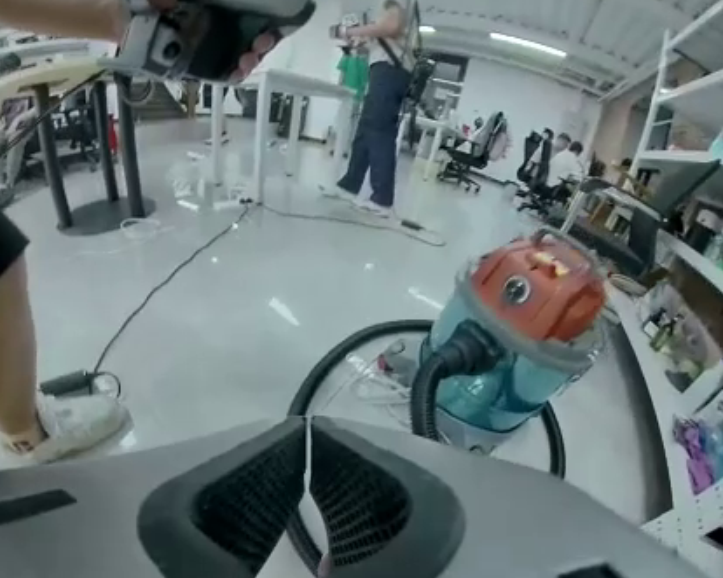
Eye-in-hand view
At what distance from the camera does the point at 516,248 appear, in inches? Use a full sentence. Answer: The camera is separated from the point at 516,248 by 18 inches.
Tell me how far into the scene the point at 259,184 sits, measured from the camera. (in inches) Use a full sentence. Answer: Along the camera's viewing axis, the point at 259,184 is 56 inches out.
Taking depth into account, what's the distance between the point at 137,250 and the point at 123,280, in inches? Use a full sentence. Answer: Measured in 3D, the distance from the point at 137,250 to the point at 123,280 is 9 inches.
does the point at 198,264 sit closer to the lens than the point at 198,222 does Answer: Yep
